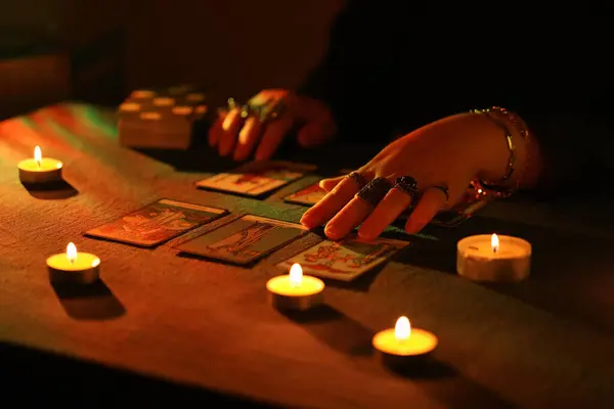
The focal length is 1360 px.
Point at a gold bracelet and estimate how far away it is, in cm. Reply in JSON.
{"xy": [511, 148], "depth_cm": 107.1}
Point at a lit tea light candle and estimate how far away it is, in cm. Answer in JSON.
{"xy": [493, 258], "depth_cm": 89.6}
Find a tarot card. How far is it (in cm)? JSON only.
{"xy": [157, 223], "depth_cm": 100.7}
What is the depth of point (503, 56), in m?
1.252
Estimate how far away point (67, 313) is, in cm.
84.9
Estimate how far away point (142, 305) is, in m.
0.861
